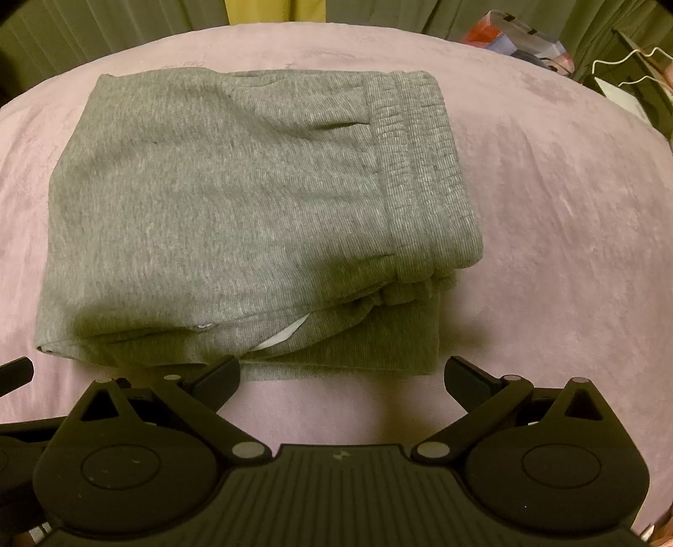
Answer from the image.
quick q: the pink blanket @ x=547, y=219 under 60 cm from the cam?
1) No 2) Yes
2
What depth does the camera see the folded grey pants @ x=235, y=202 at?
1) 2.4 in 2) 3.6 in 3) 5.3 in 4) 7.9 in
3
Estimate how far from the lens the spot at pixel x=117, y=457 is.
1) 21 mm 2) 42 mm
2
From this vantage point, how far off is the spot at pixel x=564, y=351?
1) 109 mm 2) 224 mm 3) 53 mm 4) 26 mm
2
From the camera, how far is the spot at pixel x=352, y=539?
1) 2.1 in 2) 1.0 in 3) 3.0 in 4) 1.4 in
4
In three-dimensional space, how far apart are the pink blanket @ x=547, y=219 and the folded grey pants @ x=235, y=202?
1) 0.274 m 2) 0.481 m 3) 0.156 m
1
